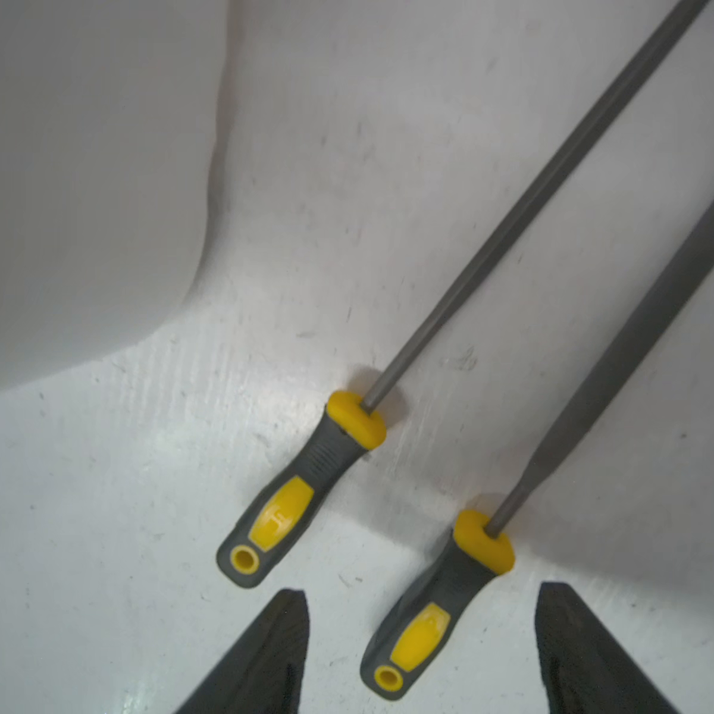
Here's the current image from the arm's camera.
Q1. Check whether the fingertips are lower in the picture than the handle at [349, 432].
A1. Yes.

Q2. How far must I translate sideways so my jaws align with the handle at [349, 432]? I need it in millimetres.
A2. That's 13 millimetres to the left.

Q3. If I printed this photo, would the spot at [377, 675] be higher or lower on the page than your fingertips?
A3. The spot at [377, 675] is lower in the photo.

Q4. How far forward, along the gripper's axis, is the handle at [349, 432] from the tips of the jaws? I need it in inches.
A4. 0.7 inches.

